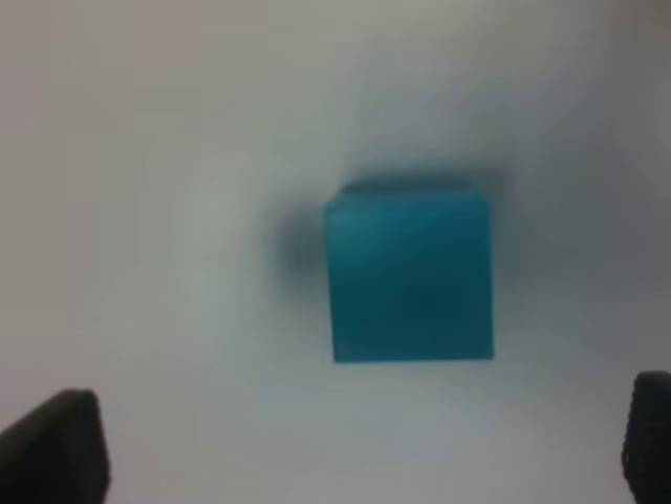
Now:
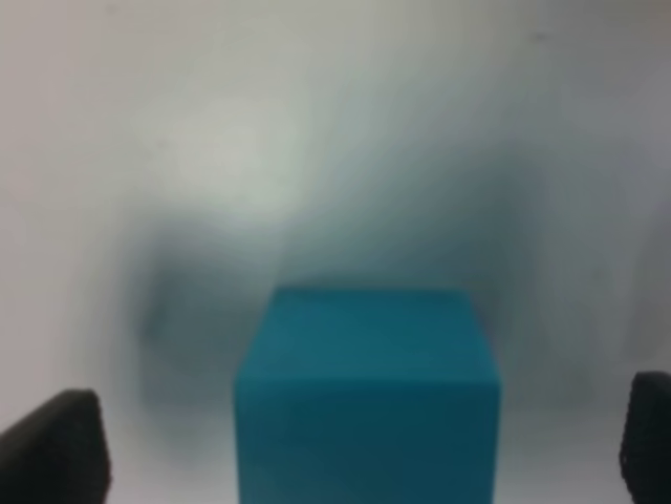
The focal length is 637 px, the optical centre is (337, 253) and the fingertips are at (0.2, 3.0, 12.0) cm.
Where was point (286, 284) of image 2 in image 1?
[351, 184]
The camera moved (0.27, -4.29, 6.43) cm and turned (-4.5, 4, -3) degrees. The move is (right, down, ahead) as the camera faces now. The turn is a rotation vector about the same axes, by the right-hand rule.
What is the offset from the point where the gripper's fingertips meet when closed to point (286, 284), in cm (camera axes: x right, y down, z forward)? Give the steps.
Same point in image 1: (351, 184)
Lens distortion: small
Corrected for the turn = (351, 184) rotated by (4.5, -4, 3) degrees = (311, 132)
Disparity in y = 132 - 284 = -152 px
Pixels from centre = 132 - 253 = -121 px
Depth = (focal length · move down - pixels from centre · move ahead) / disparity = (637 · (-4.29) - (-121) · 6.43) / (-152) = (-2732.73 - (-778.03)) / (-152) = -1954.7 / (-152) = 12.9 cm
Right of the camera = (x - centre x) · depth / focal length = (286 - 337) · 12.9 / 637 = -1.0 cm
Down from the camera = (y - centre y) · depth / focal length = (284 - 253) · 12.9 / 637 = 0.6 cm
Offset = (right, down, depth) - fingertips = (-1.0, 0.6, 12.9) - (0.2, 3.0, 12.0) = (-1.2, -2.4, 0.9) cm
Would the fingertips close on that exact spot? no
